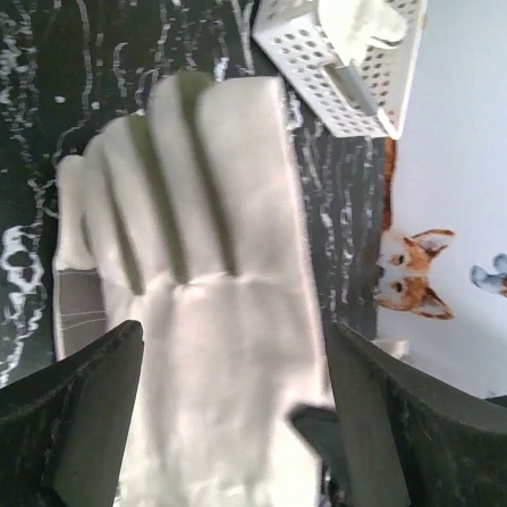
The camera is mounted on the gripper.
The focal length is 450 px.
Is the cream-white glove at 195,216 less than 0.15 m from the gripper's fingertips?
A) Yes B) No
A
how far is the basket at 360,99 off the gripper centerline, left or right?
A) right by 0.13 m B) left by 0.13 m
A
Let me know the depth of the basket.
A) 0.33 m B) 0.47 m C) 0.67 m
B
